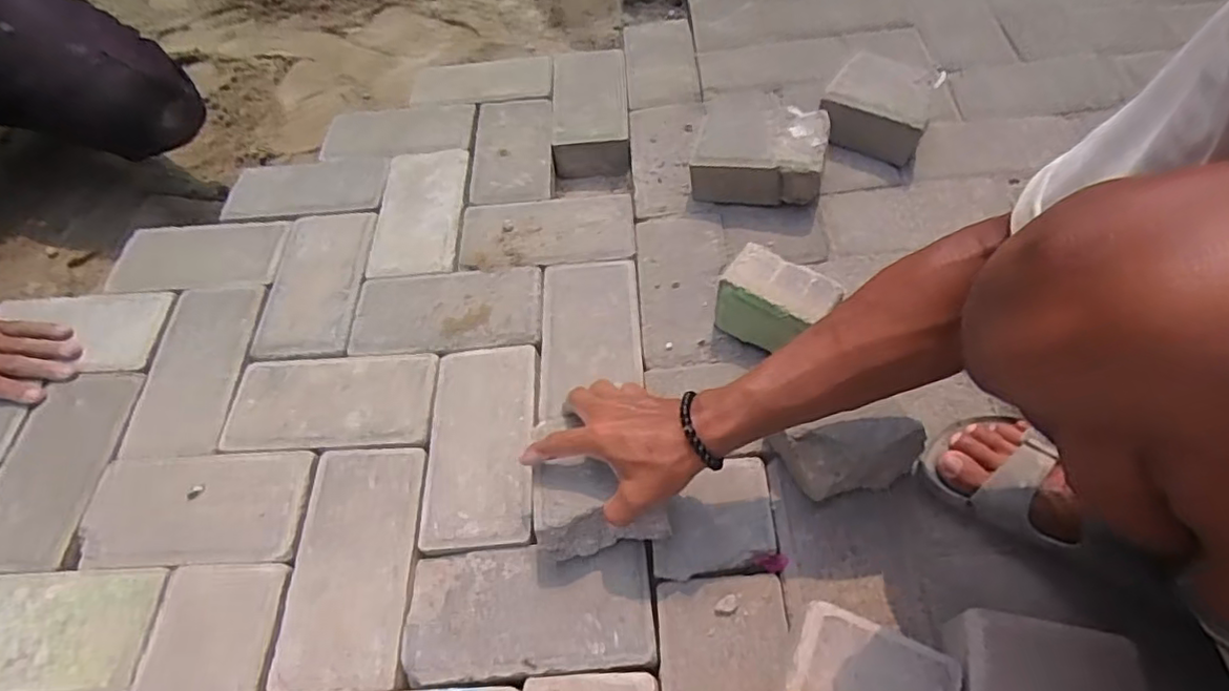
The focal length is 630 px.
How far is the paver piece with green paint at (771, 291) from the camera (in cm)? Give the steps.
Edges: (724, 269), (824, 316)
True size ≈ 11.0 cm
Size in pixels = √((824 - 724)² + (316 - 269)²) = 110 px
Depth = focal length · true size / size in pixels = 630 · 11.0 / 110 = 63.0 cm
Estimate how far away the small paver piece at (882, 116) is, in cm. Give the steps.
Edges: (825, 87), (927, 124)
True size ≈ 13.7 cm
Size in pixels = √((927 - 825)² + (124 - 87)²) = 109 px
Depth = focal length · true size / size in pixels = 630 · 13.7 / 109 = 79.2 cm
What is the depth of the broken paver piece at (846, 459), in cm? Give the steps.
Edges: (783, 464), (926, 434)
True size ≈ 12.4 cm
Size in pixels = √((926 - 783)² + (464 - 434)²) = 146 px
Depth = focal length · true size / size in pixels = 630 · 12.4 / 146 = 53.5 cm
